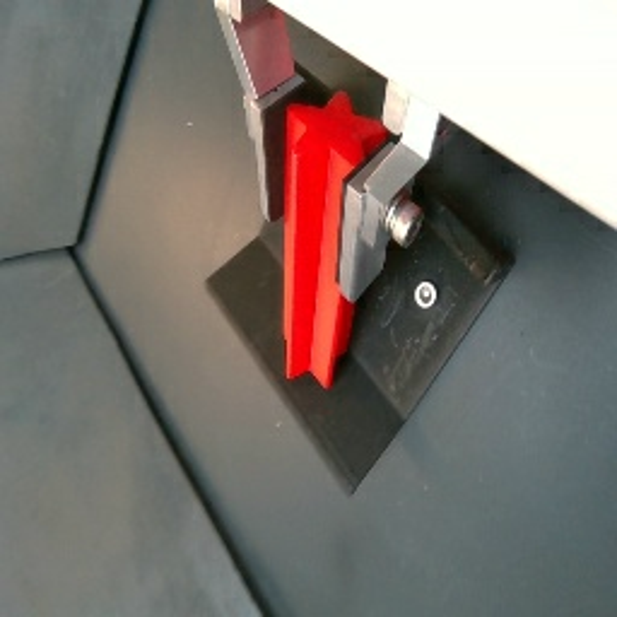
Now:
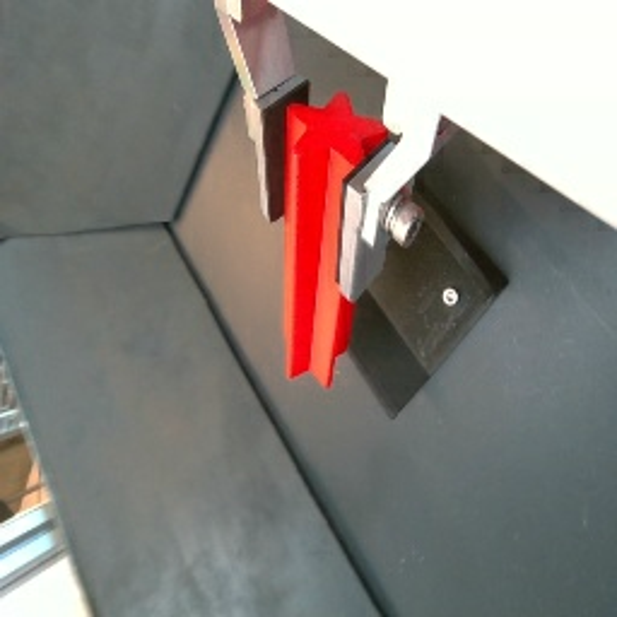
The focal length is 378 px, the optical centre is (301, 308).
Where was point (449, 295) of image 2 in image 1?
[424, 292]
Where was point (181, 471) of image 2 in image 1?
[71, 586]
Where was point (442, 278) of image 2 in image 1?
[412, 269]
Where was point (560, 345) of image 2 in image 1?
[607, 353]
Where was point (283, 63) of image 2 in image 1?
moved
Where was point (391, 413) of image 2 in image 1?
[349, 485]
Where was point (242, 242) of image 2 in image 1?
[154, 260]
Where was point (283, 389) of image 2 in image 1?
[214, 452]
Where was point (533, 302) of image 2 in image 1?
[556, 288]
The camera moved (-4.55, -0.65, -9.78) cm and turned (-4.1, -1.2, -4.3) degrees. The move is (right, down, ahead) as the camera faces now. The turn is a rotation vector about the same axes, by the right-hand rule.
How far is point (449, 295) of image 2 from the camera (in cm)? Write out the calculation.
Match in image 1: (424, 292)
Lens distortion: small
Without the rotation = (424, 292) rotated by (4.1, 1.2, 4.3) degrees = (435, 274)
Disparity in y = 274 - 295 = -21 px
Pixels from centre = 274 - 308 = -34 px
Depth = (focal length * move down - pixels from centre * move ahead) / disparity = (378 * (-0.65) - (-34) * (-9.78)) / (-21) = (-245.7 - 332.52) / (-21) = -578.22 / (-21) = 27.5 cm
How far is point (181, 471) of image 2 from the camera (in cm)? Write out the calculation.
Match in image 1: (71, 586)
Lens distortion: small, but non-square pixels can throw off triangulation
Estimated depth ≈ 36.7 cm
